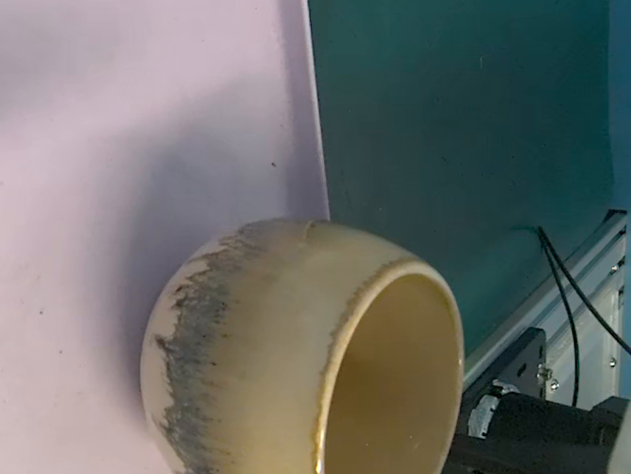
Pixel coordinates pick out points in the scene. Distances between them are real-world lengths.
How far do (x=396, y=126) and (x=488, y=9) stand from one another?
0.117 metres

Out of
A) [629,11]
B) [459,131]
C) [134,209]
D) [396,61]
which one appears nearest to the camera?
[134,209]

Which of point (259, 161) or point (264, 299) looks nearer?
point (264, 299)

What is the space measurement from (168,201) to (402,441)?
0.117m

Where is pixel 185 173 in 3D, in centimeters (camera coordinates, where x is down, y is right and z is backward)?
(-2.2, -5.1, -23.8)

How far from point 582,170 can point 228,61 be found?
413 mm

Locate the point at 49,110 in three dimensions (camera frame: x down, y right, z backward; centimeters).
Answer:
(-3.7, -8.4, -18.9)

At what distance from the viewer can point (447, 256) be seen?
41.9 cm

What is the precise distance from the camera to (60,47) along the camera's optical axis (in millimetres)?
190

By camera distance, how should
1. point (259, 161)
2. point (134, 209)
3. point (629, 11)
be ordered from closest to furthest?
point (134, 209) → point (259, 161) → point (629, 11)

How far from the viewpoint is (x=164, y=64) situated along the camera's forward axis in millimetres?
225

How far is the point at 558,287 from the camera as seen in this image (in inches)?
22.15

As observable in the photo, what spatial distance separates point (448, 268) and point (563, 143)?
0.588 ft

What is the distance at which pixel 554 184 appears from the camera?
54.3 cm

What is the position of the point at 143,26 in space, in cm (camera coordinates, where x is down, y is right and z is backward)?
(-6.8, -6.1, -21.6)

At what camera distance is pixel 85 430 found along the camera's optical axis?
21.2cm

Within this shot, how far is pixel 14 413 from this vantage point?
0.188m

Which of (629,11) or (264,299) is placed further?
(629,11)

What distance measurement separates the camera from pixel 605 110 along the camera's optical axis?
24.04 inches

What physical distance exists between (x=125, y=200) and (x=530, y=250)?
37.6cm

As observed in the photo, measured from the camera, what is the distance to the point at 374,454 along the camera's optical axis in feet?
0.773

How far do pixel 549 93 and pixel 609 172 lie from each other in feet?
0.540
